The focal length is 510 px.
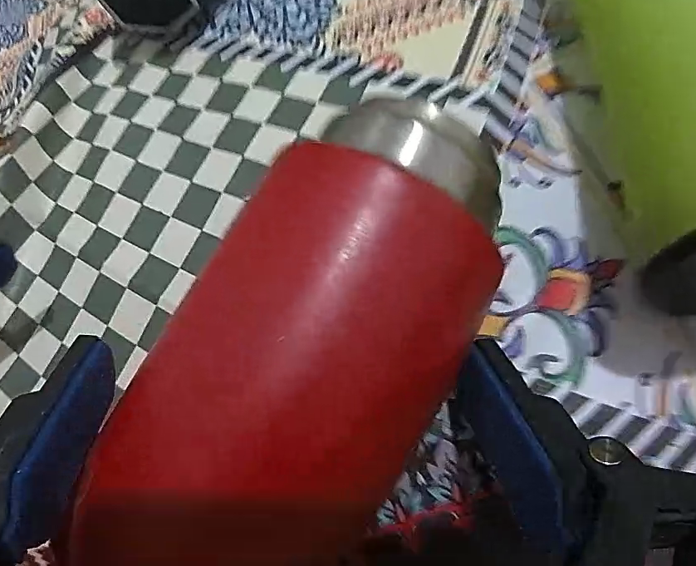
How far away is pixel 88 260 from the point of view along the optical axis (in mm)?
171

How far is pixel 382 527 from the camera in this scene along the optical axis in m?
0.12

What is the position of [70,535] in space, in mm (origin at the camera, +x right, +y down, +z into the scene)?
(-51, 51, 80)

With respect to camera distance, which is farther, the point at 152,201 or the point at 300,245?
the point at 152,201

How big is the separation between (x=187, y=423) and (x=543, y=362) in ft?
0.30

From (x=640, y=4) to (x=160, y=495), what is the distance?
0.15 meters

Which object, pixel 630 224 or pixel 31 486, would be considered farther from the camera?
pixel 630 224

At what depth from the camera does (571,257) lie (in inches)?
5.40

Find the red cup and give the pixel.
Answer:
[298, 371]

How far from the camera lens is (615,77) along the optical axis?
0.11 meters

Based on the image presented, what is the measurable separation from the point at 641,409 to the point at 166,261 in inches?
6.00

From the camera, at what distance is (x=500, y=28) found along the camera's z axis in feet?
0.56

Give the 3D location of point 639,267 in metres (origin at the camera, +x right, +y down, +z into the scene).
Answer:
(0.068, -0.001, 0.105)

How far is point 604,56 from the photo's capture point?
0.387 ft

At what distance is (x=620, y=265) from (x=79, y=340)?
0.14m

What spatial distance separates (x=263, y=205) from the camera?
0.09 meters

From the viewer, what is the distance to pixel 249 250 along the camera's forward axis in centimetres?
8.9

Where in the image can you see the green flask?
[688, 38]

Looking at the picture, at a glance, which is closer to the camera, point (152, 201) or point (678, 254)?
point (678, 254)
